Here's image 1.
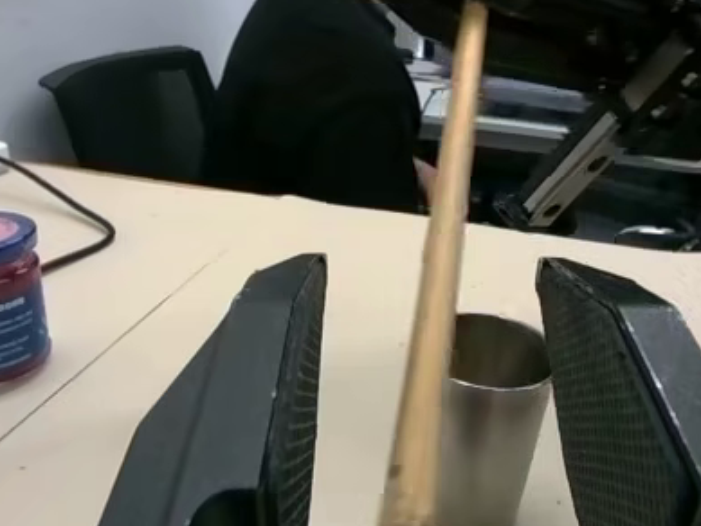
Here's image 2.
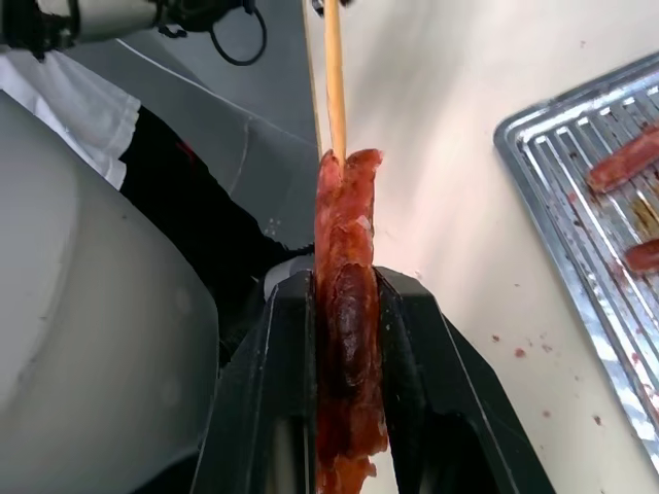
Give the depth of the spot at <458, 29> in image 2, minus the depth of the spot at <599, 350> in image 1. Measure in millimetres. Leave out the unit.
257
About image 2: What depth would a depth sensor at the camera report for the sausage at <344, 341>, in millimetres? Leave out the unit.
80
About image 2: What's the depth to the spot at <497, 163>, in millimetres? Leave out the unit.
273
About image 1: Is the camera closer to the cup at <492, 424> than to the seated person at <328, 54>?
Yep.
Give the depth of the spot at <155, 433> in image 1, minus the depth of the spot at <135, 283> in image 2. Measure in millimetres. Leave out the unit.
-170
